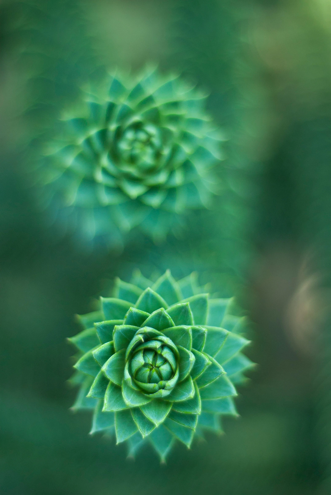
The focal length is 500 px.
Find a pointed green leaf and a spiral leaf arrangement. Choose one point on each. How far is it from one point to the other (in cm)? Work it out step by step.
Pointed green leaf: pixel (218, 389), depth ≈ 17.9 cm
Spiral leaf arrangement: pixel (158, 362), depth ≈ 17.2 cm
Difference in the image plane ≈ 2.4 cm
Depth difference = 17.9 - 17.2 = 0.7 cm
Distance = sqrt(difference in the image plane^2 + depth difference^2) = sqrt(2.4^2 + 0.7^2) = 2.5 cm
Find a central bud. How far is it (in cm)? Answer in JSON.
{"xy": [141, 145], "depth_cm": 20.5}
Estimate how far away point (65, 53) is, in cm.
27.1
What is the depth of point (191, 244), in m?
0.26
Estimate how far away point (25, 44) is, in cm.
27.6
